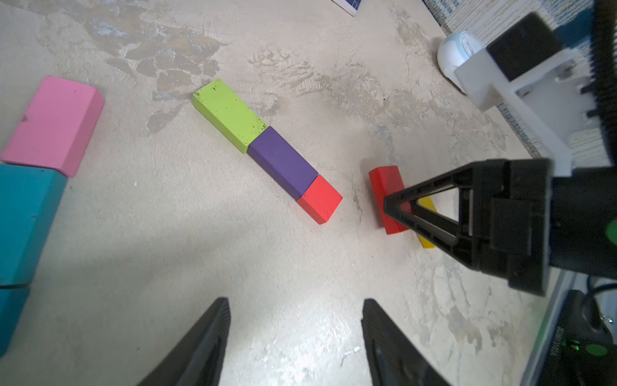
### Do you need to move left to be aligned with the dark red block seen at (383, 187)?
Nope.

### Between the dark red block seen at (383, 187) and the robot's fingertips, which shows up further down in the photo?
The robot's fingertips are further down in the photo.

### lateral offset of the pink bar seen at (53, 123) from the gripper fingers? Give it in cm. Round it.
16 cm left, roughly.

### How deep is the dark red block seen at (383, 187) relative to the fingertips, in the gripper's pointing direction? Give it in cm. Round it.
Approximately 13 cm.

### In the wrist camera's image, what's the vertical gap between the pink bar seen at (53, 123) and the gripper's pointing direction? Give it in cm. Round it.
6 cm up.

